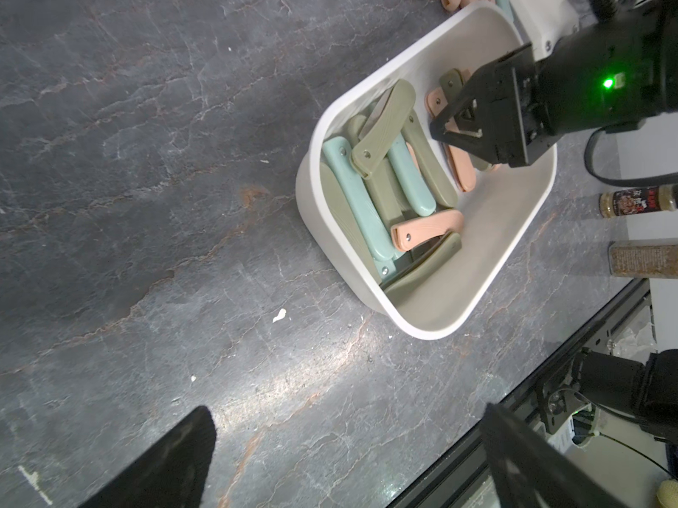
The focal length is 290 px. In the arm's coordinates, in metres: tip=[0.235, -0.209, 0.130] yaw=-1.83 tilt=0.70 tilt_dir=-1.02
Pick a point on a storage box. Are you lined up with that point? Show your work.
Storage box: pixel (436, 307)
Going straight down, the gripper lands at: (259, 336)
Error right in the image ~ 0.125 m
Error up in the image ~ 0.015 m
Image right, in the arm's axes = (cos(yaw), sin(yaw)) = (cos(-1.83), sin(-1.83)) = (-0.256, -0.967)
Image up, in the arm's axes = (-sin(yaw), cos(yaw)) = (0.967, -0.256)
Move = error right * image right + error up * image up = 0.125 * (-0.256, -0.967) + 0.015 * (0.967, -0.256) = (-0.017, -0.125) m
Target = tip + move = (0.235, -0.209) + (-0.017, -0.125) = (0.218, -0.334) m
Distance to move = sqrt((-0.017)**2 + (-0.125)**2) = 0.126 m
Lined up (within 0.02 m)? 0.126 >= 0.02, so no
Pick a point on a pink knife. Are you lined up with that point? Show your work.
Pink knife: pixel (460, 170)
Going straight down, the gripper lands at: (259, 336)
Error right in the image ~ 0.199 m
Error up in the image ~ 0.136 m
Image right, in the arm's axes = (cos(yaw), sin(yaw)) = (cos(-1.83), sin(-1.83)) = (-0.256, -0.967)
Image up, in the arm's axes = (-sin(yaw), cos(yaw)) = (0.967, -0.256)
Move = error right * image right + error up * image up = 0.199 * (-0.256, -0.967) + 0.136 * (0.967, -0.256) = (0.081, -0.227) m
Target = tip + move = (0.235, -0.209) + (0.081, -0.227) = (0.316, -0.436) m
Distance to move = sqrt(0.081**2 + (-0.227)**2) = 0.241 m
Lined up (within 0.02 m)? 0.241 >= 0.02, so no
